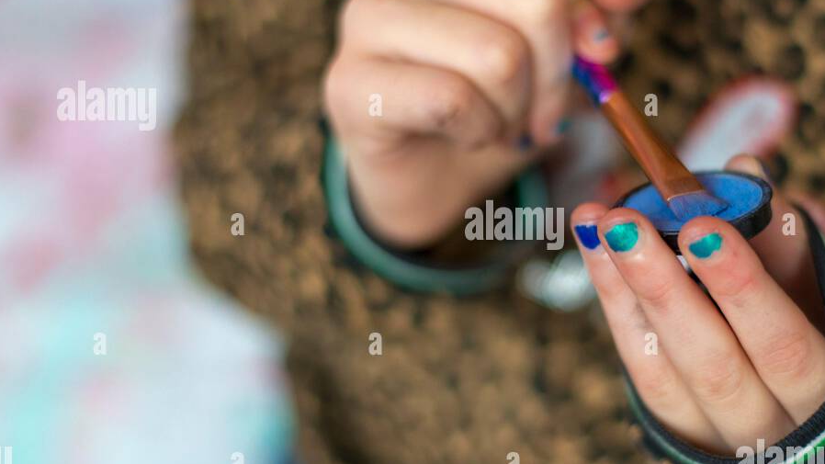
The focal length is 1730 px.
Judging from the image, the paintbrush bristles at (659, 162) is about 1.6 inches long.
Along its longest axis, the round blue paint pan at (717, 185) measures 1.6 inches.
